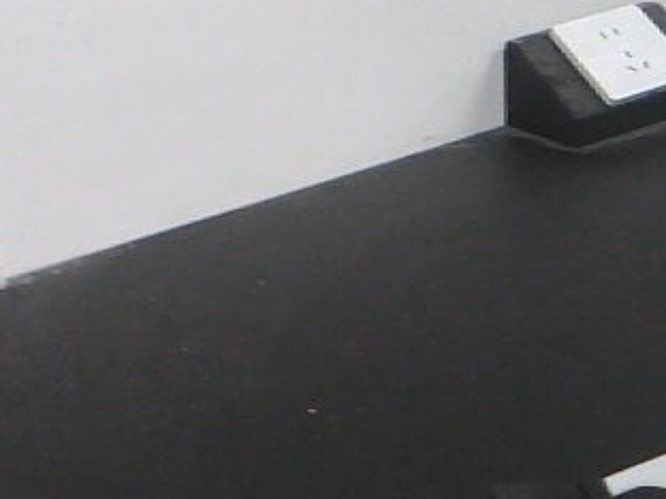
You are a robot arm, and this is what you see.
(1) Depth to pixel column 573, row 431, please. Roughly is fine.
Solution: about 48 cm
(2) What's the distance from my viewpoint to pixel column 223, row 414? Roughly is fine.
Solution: about 52 cm
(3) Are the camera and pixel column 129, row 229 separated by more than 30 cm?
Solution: yep
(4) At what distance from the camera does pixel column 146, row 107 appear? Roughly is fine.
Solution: about 72 cm
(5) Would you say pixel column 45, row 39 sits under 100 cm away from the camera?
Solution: yep
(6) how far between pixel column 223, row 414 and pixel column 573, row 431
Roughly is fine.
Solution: about 17 cm
